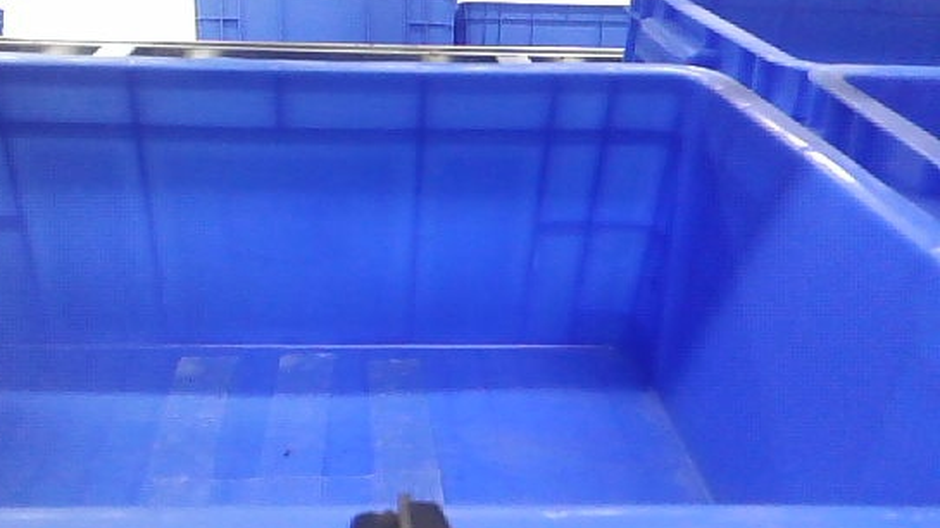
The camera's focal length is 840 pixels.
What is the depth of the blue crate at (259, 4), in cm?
100.9
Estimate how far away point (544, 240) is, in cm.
43.0
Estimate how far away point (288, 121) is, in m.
0.396
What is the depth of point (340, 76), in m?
0.386
